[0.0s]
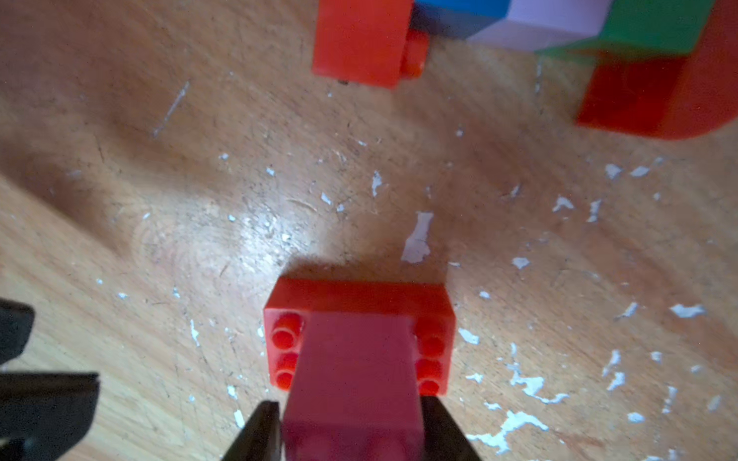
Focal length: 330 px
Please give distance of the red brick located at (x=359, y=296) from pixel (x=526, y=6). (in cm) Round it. 9 cm
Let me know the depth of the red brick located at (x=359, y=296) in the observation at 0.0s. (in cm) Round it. 12 cm
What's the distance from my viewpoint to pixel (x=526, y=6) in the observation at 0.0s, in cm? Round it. 7 cm
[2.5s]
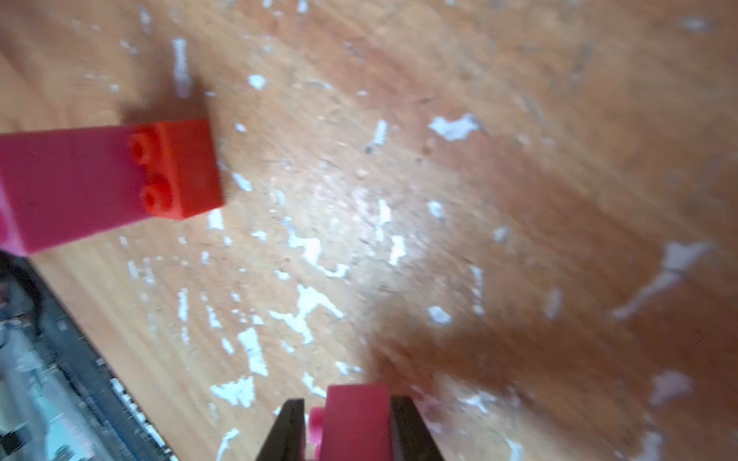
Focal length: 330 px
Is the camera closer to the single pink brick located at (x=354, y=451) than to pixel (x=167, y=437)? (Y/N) Y
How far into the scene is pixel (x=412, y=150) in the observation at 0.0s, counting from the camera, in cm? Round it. 11 cm
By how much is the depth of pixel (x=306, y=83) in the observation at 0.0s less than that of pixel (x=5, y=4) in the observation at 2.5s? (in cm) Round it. 6 cm
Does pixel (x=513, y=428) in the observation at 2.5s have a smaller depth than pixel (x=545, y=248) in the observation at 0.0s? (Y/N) Y
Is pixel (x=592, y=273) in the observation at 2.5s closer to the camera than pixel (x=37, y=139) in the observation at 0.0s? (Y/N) Y
